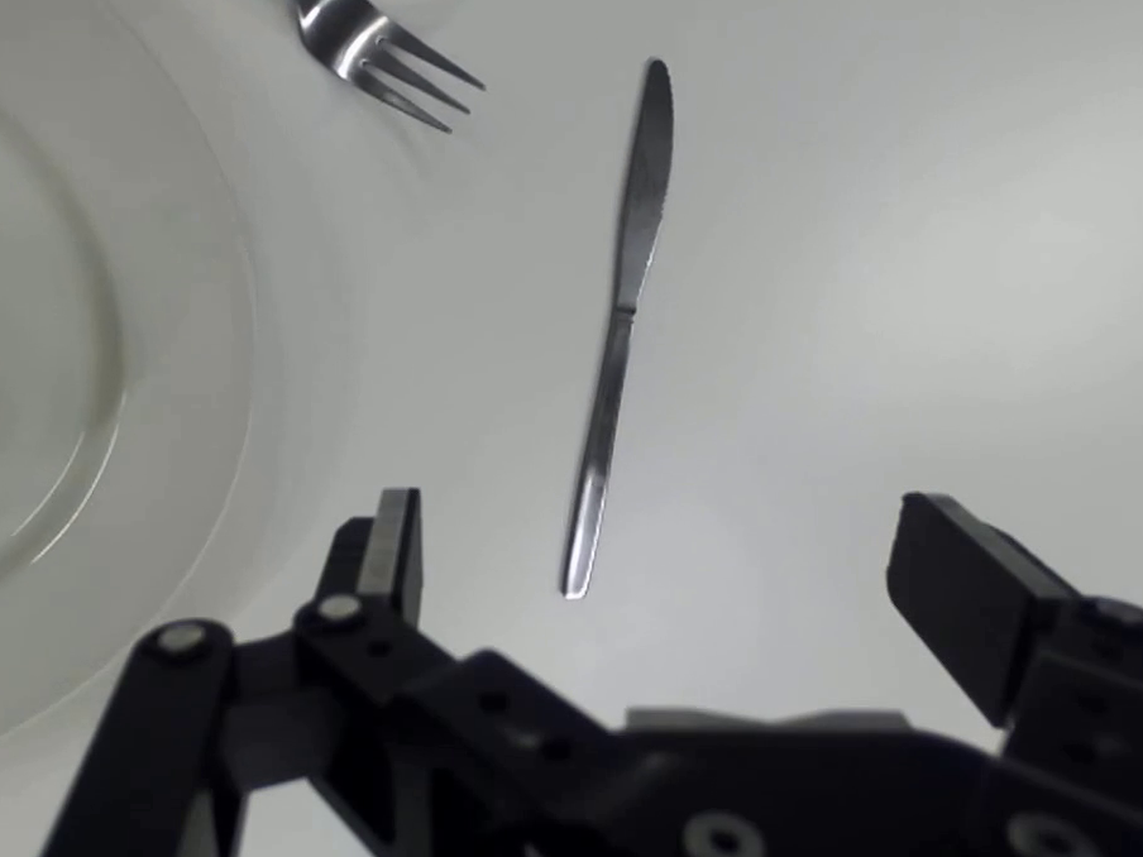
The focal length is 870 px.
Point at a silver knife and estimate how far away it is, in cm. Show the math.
Position in the image: (622, 314)
Opposite edges: (577, 598), (665, 65)
Apparent size = √((665 − 577)² + (598 − 65)²) = 540 px
Physical size ≈ 20.9 cm
Depth = focal length × physical size ÷ apparent size = 870 × 20.9 ÷ 540 = 33.7 cm
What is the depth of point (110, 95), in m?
0.239
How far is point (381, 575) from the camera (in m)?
0.124
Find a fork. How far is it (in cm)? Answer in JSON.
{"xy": [357, 42], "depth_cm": 27.6}
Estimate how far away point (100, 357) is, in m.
0.262
